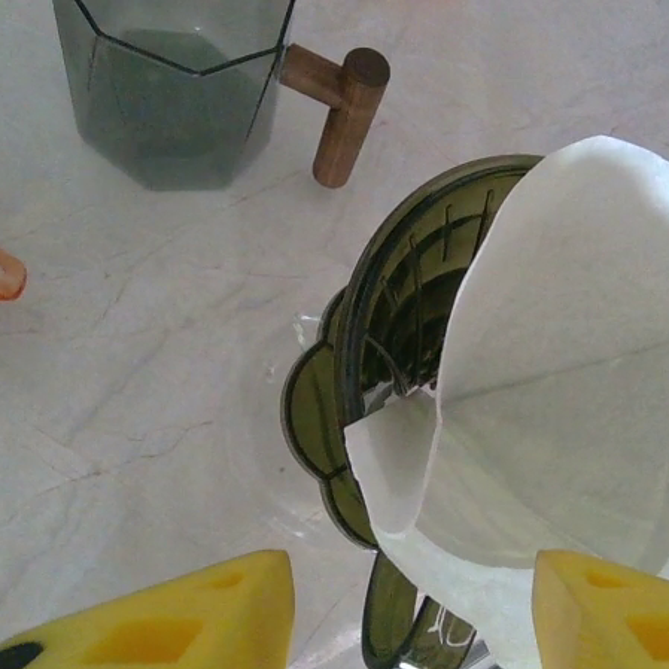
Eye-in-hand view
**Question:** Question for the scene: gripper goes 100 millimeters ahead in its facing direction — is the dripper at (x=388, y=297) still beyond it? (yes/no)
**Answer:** no

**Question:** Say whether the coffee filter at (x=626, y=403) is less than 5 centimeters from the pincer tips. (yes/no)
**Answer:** no

